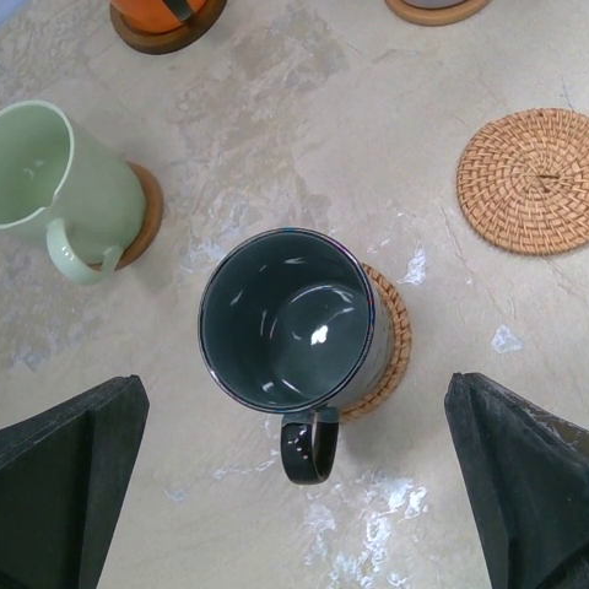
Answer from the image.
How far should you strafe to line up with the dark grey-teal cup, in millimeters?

Left by 13mm

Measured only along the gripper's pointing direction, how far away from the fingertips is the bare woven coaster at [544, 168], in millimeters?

Around 196mm

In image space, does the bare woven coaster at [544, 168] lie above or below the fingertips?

Above

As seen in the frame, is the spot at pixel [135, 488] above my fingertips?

No

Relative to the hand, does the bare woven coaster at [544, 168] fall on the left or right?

Right

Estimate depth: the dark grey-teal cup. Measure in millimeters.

Around 340mm

